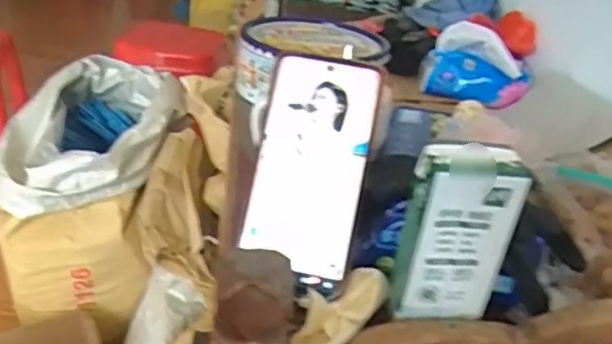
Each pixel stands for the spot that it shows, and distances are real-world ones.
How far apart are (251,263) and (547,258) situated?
0.764ft

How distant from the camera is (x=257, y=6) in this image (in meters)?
1.056

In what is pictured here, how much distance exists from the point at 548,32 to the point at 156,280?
83.3cm

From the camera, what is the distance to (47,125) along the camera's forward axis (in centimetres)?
116.8

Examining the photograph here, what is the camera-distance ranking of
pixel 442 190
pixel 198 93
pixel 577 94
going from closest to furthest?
1. pixel 442 190
2. pixel 577 94
3. pixel 198 93

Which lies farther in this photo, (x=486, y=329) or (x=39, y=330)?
(x=39, y=330)

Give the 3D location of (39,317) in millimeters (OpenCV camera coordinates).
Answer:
(-484, 264, 1105)

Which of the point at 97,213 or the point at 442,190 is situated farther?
the point at 97,213

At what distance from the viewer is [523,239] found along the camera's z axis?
1.358 ft

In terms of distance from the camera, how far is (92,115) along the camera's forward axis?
50.94 inches

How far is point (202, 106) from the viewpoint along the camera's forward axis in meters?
1.049

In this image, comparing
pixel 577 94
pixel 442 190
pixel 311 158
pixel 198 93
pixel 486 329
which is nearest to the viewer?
pixel 442 190

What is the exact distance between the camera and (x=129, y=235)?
107.6 cm

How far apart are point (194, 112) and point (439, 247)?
78.2cm

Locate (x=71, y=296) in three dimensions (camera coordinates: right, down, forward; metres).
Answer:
(-0.415, 0.220, 1.078)

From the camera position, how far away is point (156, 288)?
109.3 centimetres

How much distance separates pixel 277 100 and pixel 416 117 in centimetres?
22.2

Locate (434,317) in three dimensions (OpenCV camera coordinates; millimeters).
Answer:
(84, 95, 395)

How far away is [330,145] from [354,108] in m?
0.031

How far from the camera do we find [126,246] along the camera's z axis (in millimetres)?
1084

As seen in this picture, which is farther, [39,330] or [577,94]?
[39,330]

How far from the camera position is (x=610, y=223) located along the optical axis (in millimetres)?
433
